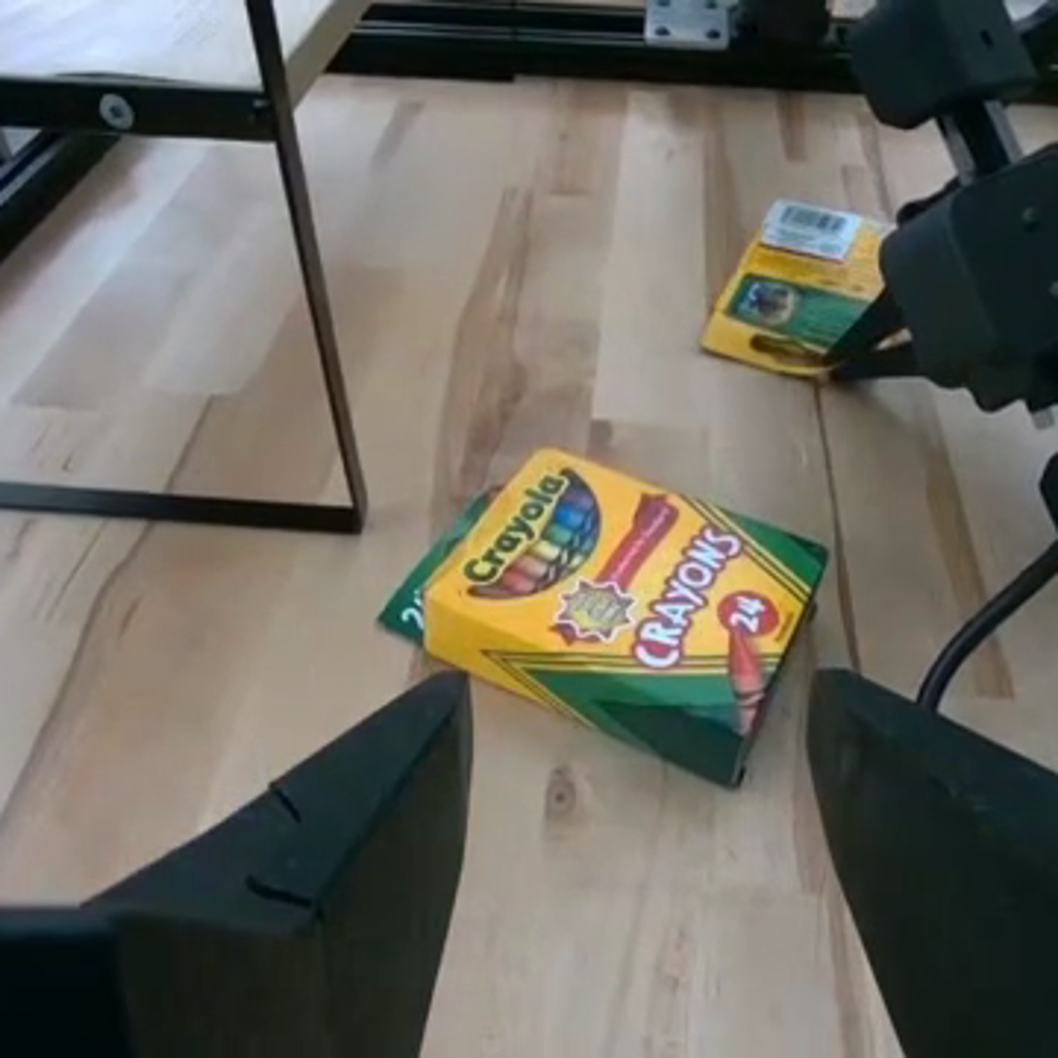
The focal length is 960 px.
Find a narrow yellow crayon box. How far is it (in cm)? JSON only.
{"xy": [618, 598], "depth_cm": 26.4}
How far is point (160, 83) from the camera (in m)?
0.206
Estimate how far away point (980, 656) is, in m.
0.284
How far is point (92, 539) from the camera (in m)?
0.312
